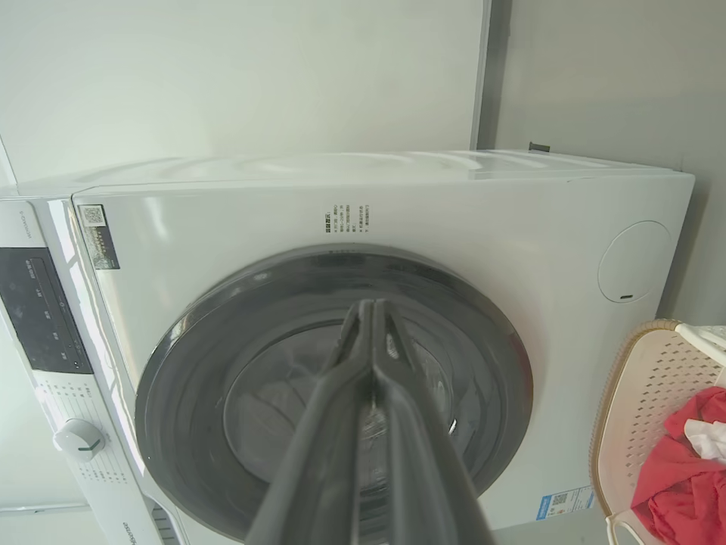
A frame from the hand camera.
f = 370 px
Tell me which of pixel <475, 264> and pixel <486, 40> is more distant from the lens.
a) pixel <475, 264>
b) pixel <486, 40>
b) pixel <486, 40>

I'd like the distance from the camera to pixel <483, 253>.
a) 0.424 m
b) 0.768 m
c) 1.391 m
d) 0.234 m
a) 0.424 m

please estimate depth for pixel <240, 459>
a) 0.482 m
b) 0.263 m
a) 0.482 m

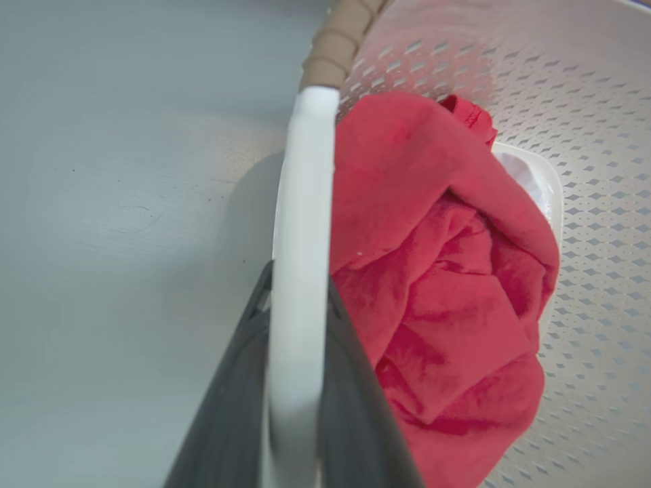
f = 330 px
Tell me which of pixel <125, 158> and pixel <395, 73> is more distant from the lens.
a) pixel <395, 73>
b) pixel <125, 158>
b) pixel <125, 158>

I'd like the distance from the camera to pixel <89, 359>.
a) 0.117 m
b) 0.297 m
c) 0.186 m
c) 0.186 m

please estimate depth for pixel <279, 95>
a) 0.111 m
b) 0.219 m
b) 0.219 m

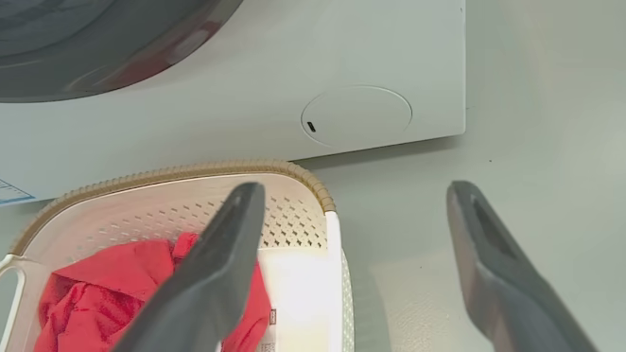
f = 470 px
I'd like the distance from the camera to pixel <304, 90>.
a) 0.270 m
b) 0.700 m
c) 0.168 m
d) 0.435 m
d) 0.435 m

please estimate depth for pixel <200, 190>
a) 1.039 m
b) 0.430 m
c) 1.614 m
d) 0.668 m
b) 0.430 m

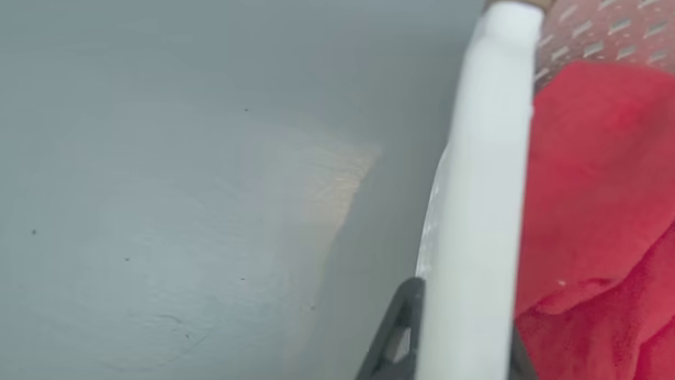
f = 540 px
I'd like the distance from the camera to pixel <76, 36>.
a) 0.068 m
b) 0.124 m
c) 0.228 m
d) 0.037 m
c) 0.228 m

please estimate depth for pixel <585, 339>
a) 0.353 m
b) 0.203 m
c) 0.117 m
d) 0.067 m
c) 0.117 m

